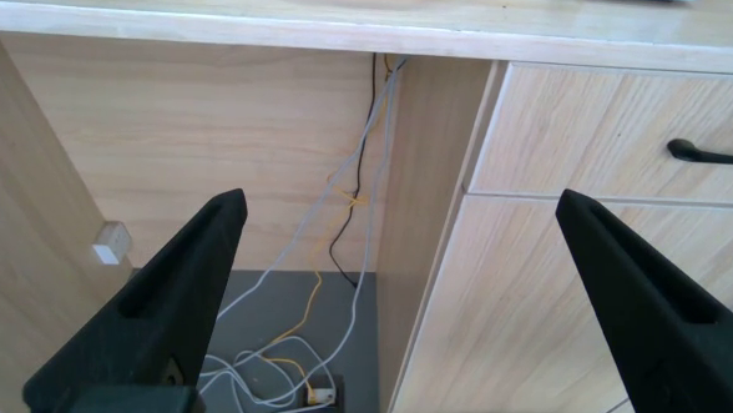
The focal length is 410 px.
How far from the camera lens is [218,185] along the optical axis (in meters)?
1.033

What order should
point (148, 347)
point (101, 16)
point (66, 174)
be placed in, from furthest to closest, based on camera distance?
point (66, 174) → point (101, 16) → point (148, 347)

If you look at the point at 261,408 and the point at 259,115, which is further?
the point at 261,408

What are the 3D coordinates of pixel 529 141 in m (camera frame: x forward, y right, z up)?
(0.366, 0.144, 0.057)

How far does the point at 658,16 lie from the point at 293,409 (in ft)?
3.419

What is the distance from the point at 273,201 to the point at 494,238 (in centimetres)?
71.5

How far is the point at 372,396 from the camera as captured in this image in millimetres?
1044

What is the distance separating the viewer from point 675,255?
505 mm

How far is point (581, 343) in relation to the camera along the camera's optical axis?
2.055ft

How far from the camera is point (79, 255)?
3.289 ft

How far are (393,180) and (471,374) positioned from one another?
1.362 ft

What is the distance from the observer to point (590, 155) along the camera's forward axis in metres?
0.379

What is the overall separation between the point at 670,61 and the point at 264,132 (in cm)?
76.3

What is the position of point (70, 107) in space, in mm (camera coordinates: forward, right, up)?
(873, -622, 206)

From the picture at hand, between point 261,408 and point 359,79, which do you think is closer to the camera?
point 359,79

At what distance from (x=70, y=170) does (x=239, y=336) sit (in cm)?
57.7

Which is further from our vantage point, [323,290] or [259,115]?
[323,290]

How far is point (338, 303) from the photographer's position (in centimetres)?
118.7

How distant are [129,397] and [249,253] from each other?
120.3 cm

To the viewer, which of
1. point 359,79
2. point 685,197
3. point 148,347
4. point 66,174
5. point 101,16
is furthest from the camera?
point 66,174

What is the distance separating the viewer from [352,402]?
1.034 metres

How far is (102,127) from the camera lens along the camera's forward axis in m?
0.910

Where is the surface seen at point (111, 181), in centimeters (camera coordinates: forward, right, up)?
(102.4, -63.2, 6.0)
